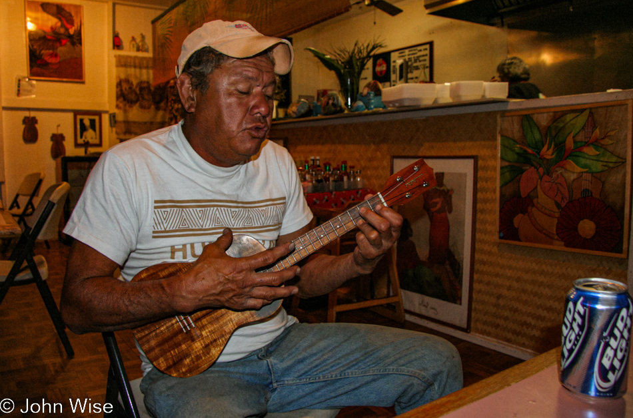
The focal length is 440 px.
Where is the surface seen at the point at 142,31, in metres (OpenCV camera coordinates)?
(-2.95, -3.02, 7.57)

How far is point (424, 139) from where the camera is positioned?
3188 mm

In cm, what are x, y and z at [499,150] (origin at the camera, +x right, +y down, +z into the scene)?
(111, -36, 269)

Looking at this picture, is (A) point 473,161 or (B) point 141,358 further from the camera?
(A) point 473,161

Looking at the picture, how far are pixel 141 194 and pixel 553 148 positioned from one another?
2157 millimetres

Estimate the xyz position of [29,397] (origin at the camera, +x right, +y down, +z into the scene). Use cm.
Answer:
(-149, 98, 231)

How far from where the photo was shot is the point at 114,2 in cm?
730

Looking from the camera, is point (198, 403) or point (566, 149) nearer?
point (198, 403)

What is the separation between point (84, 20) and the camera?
7.22 m

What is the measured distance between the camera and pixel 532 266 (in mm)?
2588

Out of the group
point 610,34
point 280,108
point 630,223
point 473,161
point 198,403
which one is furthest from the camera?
point 280,108

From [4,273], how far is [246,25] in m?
2.37

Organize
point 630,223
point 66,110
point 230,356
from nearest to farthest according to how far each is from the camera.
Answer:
point 230,356
point 630,223
point 66,110

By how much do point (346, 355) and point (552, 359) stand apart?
0.58 metres

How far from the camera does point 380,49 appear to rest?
20.8 feet

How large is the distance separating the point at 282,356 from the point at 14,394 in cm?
192

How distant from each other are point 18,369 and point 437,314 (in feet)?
8.78

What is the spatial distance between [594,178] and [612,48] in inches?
84.9

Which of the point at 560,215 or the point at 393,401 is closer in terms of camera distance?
the point at 393,401

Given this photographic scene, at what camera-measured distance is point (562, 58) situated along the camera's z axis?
409 cm

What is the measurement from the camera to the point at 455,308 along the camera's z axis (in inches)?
119

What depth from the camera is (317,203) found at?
335 centimetres

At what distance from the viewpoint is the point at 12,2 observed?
667cm
